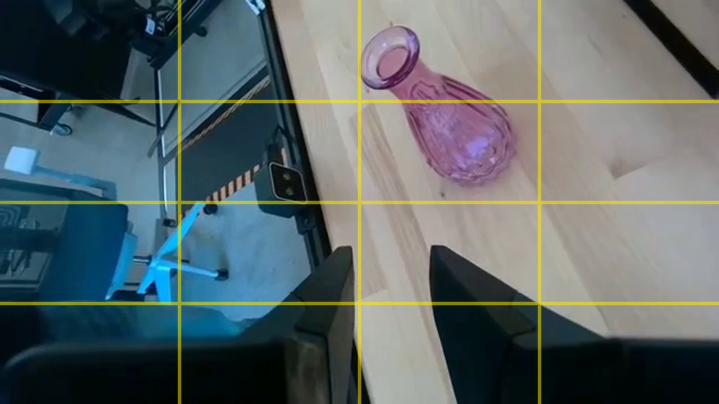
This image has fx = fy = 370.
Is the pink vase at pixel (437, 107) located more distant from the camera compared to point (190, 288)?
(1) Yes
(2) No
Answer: (2) No
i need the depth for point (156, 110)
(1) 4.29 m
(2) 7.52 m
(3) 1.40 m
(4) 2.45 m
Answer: (4) 2.45 m
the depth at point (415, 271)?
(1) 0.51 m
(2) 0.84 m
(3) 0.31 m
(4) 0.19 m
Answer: (3) 0.31 m
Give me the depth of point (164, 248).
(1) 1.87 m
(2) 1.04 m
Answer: (1) 1.87 m
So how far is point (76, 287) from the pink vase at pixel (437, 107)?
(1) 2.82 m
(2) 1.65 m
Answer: (2) 1.65 m
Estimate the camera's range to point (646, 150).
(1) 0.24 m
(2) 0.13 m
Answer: (1) 0.24 m
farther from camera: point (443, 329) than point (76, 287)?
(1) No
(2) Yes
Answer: (1) No
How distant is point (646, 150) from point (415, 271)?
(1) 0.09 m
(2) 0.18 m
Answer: (2) 0.18 m
